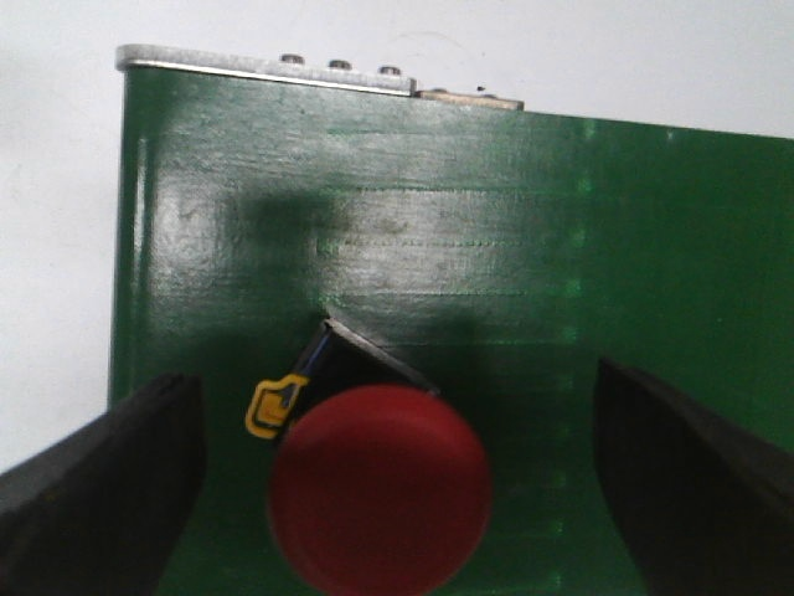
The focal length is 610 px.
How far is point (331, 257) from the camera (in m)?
0.17
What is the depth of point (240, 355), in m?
0.17
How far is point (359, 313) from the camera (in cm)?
17.5
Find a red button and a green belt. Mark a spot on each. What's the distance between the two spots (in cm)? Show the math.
Red button: pixel (381, 486), depth ≈ 12.4 cm
Green belt: pixel (433, 224), depth ≈ 17.6 cm
Difference in the image plane ≈ 5.9 cm
Depth difference = 17.6 - 12.4 = 5.2 cm
Distance = √(difference in the image plane² + depth difference²) = √(5.9² + 5.2²) = 7.9 cm
